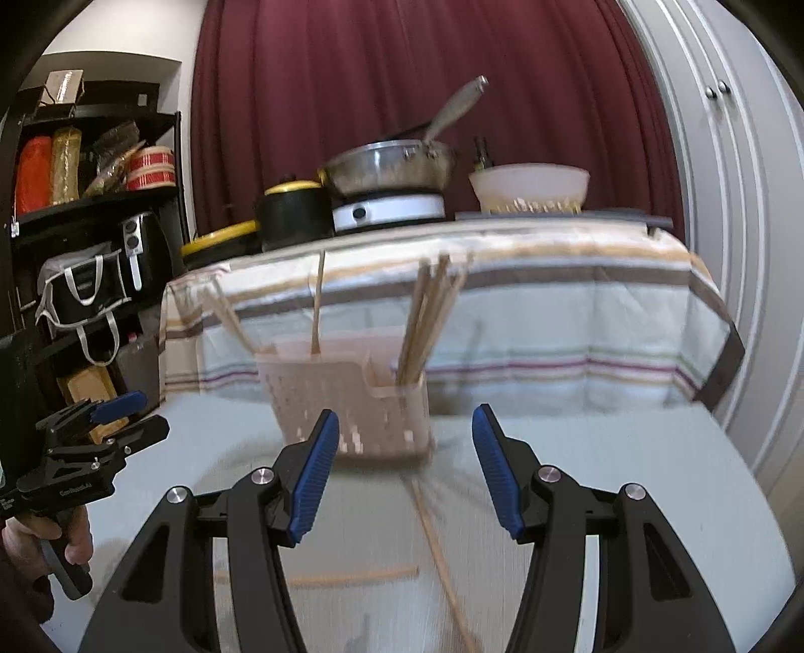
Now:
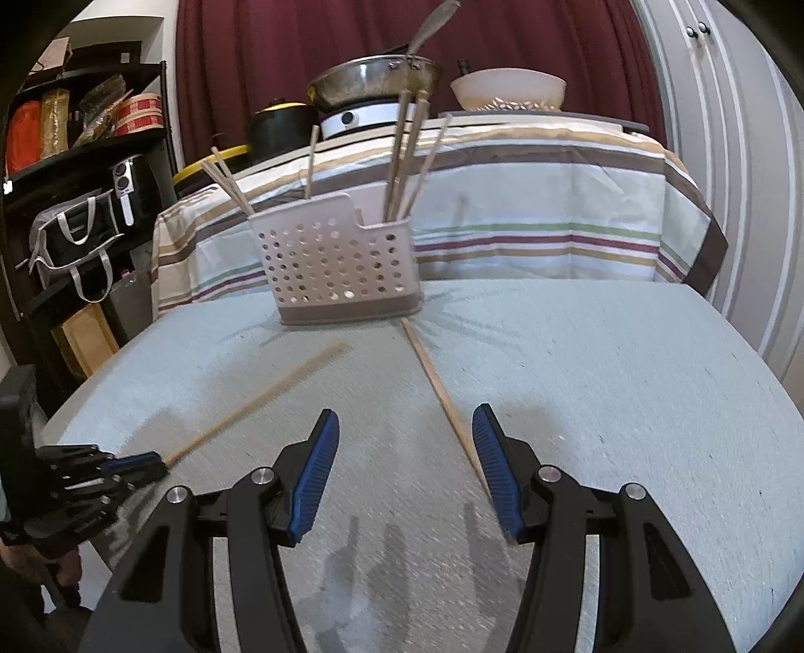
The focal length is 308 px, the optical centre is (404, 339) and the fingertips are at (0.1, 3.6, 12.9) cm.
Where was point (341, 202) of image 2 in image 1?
[350, 367]
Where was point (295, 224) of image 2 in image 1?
[302, 376]
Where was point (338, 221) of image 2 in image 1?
[347, 383]
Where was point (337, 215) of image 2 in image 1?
[346, 377]
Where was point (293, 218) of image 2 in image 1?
[301, 371]
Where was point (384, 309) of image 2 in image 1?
[393, 463]
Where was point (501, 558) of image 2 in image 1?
out of view
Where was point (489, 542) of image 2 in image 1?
out of view
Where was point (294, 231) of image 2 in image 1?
[301, 382]
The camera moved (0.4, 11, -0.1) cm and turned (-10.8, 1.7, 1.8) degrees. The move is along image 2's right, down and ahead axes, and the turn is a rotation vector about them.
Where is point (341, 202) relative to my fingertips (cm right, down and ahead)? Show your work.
Same point in image 1: (350, 367)
Lens distortion: too large to triangulate
Estimated depth ≈ 28.5 cm
Right of the camera ≈ -6.4 cm
Down from the camera ≈ -13.9 cm
Offset = (right, down, depth) − fingertips = (-6.4, -13.9, 28.5) − (0.1, 3.6, 12.9) = (-6.5, -17.5, 15.6) cm
If I closed now, would that point be between the fingertips? no
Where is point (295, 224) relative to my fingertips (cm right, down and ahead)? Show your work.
Same point in image 1: (302, 376)
Lens distortion: too large to triangulate
Estimated depth ≈ 30.5 cm
Right of the camera ≈ -11.9 cm
Down from the camera ≈ -12.6 cm
Offset = (right, down, depth) − fingertips = (-11.9, -12.6, 30.5) − (0.1, 3.6, 12.9) = (-12.0, -16.2, 17.6) cm
If I closed now, would that point be between the fingertips? no
